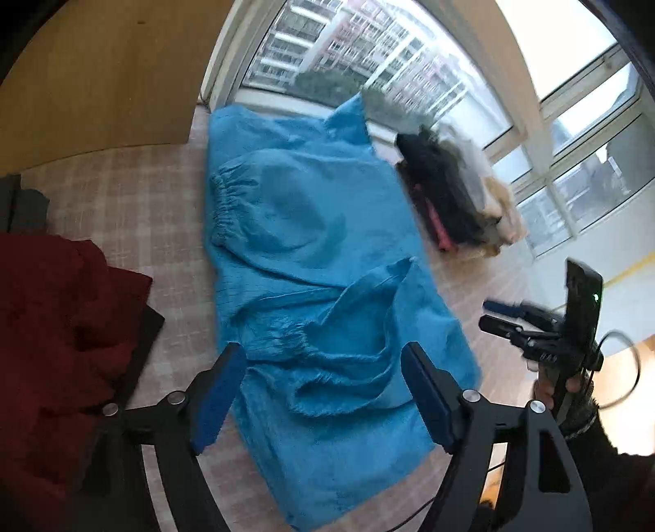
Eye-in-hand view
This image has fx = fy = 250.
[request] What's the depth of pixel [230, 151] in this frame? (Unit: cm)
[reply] 23.8 centimeters.
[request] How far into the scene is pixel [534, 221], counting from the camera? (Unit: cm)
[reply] 116.9 centimeters.
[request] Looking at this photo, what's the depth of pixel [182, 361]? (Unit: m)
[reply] 0.155 meters.
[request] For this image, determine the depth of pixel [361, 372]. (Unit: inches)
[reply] 8.1 inches.
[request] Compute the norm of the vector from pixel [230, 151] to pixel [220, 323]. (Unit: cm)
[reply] 18.5 centimeters.
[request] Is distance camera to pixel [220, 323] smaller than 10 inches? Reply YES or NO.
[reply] YES.
